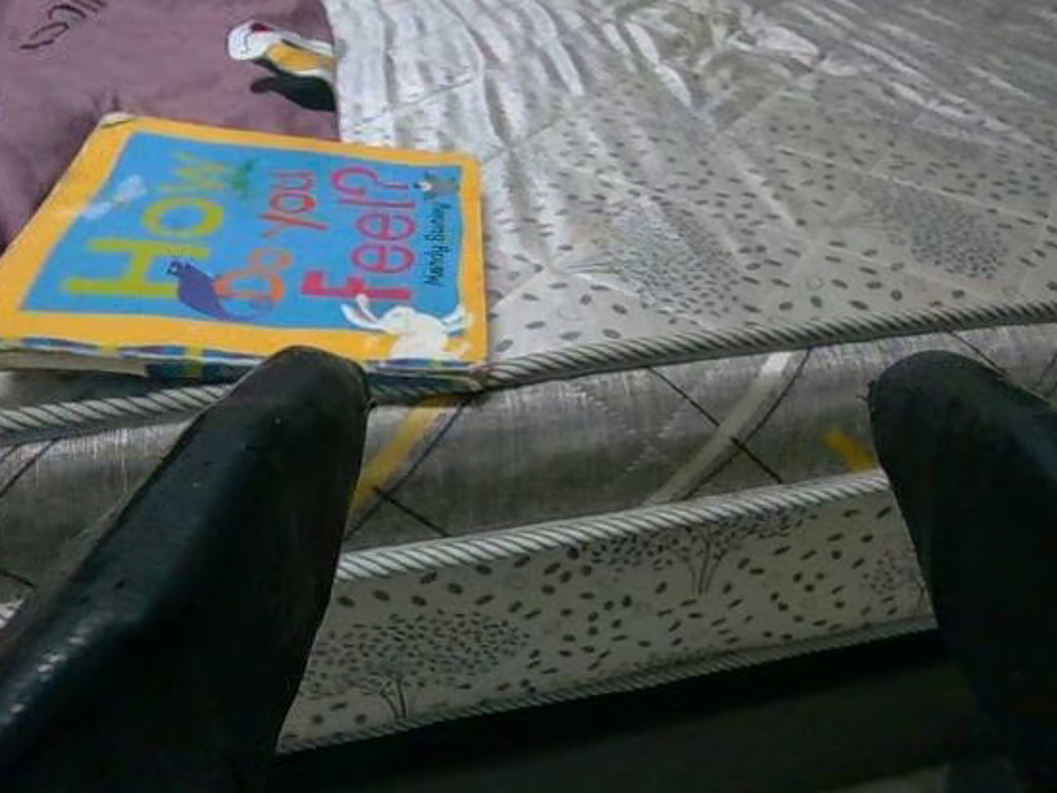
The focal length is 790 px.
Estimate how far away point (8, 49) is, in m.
0.488
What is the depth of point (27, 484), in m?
0.259
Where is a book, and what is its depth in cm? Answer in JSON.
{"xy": [191, 249], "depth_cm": 31.2}
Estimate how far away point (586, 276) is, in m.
0.356
